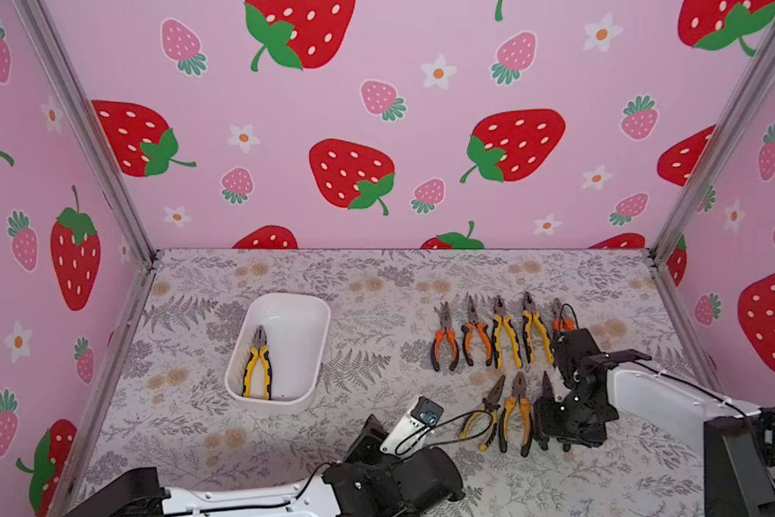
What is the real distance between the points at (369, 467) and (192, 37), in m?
0.75
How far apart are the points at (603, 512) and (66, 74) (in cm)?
114.6
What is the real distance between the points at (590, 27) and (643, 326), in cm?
58.1
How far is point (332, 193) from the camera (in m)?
1.16
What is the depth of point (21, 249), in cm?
84.4
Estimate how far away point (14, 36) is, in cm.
82.8
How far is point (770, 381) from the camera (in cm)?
92.0
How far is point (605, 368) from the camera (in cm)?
67.8
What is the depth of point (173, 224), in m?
1.21
